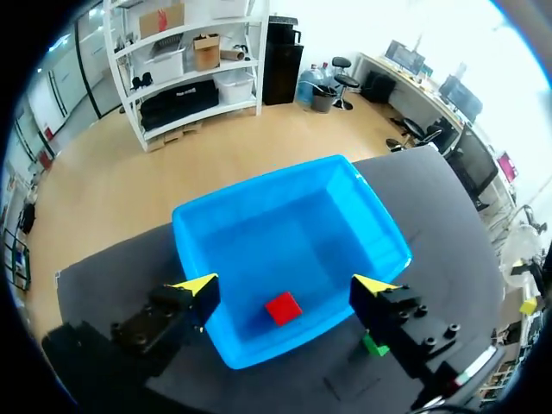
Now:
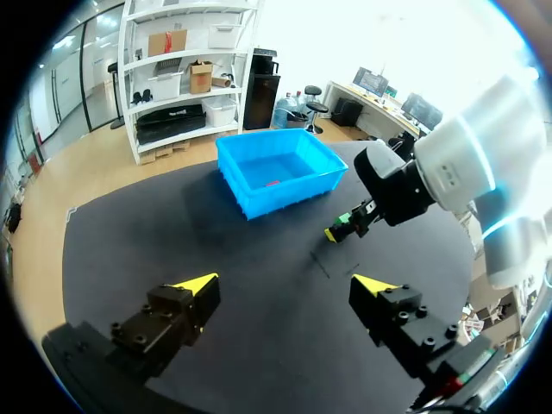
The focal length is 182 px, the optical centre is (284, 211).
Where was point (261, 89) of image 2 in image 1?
[282, 60]
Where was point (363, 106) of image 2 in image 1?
[397, 82]
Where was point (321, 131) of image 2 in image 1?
[350, 107]
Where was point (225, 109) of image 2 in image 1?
[240, 85]
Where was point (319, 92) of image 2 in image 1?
[348, 64]
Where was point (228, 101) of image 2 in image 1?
[243, 75]
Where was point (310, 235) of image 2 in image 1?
[330, 360]
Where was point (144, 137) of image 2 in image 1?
[149, 123]
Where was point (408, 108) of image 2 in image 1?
[446, 91]
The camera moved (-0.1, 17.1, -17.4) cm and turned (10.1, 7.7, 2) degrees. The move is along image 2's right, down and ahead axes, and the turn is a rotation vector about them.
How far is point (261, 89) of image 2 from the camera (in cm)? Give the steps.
In image 1: (282, 60)
Lens distortion: too large to triangulate
Depth by eye ~ 162.1 cm
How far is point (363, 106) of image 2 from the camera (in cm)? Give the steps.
In image 1: (397, 82)
Lens distortion: too large to triangulate
Depth by eye ~ 248.5 cm
